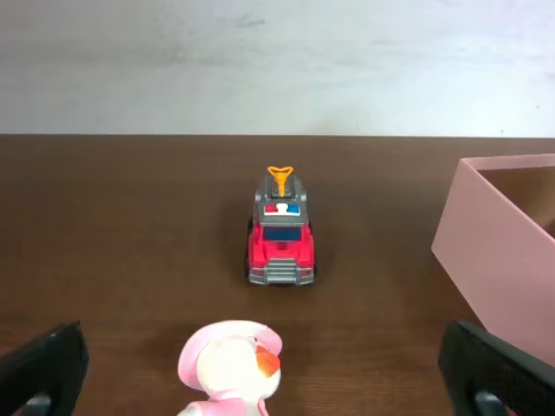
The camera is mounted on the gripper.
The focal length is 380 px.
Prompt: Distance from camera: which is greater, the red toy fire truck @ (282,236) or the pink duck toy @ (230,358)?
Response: The red toy fire truck.

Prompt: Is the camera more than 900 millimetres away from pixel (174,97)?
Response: No.

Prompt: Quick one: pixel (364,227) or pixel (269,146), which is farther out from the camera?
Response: Pixel (269,146).

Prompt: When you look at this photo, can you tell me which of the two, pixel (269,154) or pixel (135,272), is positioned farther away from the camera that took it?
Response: Pixel (269,154).

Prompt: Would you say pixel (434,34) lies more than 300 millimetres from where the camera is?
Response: Yes.

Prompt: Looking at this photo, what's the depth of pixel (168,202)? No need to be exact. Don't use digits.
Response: Four hundred fifty-six millimetres.

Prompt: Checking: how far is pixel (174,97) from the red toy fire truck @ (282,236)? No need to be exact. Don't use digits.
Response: Three hundred eighty-one millimetres.

